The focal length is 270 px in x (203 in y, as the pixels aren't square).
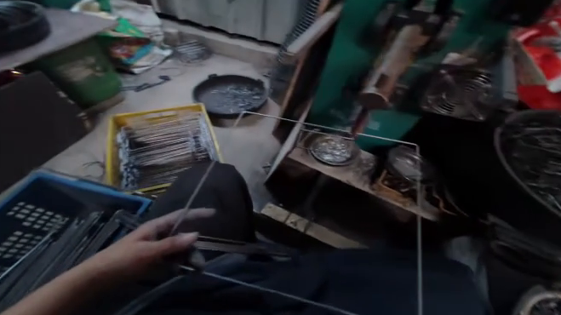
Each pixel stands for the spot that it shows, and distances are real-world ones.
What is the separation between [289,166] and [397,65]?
2.433ft

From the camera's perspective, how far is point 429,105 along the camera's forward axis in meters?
0.645

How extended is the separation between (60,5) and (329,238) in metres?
1.737

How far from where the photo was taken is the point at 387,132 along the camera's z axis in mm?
909

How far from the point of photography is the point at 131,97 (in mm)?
1408

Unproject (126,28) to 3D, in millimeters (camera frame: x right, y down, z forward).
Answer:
(-804, -875, 1241)

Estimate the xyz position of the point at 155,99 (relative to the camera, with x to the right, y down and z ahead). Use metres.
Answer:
(-0.653, -0.402, 1.338)

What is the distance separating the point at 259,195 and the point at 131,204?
43.0 centimetres

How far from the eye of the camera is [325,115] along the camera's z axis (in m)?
0.943

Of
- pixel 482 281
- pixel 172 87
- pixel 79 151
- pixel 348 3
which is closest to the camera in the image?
pixel 348 3

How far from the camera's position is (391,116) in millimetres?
861

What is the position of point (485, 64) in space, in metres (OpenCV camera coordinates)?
(0.484, -0.288, 0.590)

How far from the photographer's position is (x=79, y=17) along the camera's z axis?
1061mm

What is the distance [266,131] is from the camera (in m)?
1.254

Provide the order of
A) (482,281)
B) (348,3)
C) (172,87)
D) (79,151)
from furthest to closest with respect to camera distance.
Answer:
(172,87), (79,151), (482,281), (348,3)

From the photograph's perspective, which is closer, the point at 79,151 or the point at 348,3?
the point at 348,3

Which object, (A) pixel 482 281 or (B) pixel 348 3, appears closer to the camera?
(B) pixel 348 3

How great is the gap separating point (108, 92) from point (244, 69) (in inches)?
27.40

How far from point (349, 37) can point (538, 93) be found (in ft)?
1.972

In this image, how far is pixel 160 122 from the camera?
1078mm

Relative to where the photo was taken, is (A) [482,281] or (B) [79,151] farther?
(B) [79,151]

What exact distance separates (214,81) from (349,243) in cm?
121.8

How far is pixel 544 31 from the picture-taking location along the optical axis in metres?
0.585
